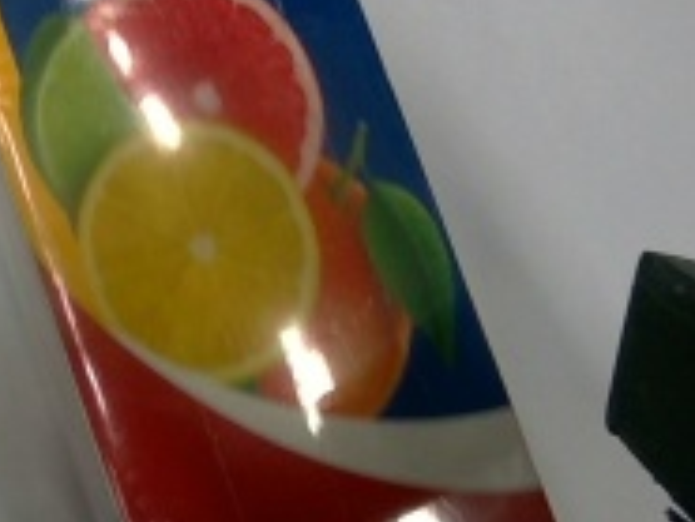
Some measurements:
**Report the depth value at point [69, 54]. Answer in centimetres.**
9.5 cm

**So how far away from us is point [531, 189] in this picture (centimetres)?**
18.3 cm

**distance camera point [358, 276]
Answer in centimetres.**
10.5 cm

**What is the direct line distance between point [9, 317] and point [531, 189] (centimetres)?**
11.1 cm

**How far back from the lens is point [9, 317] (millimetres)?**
137 mm

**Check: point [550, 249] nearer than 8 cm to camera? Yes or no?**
No

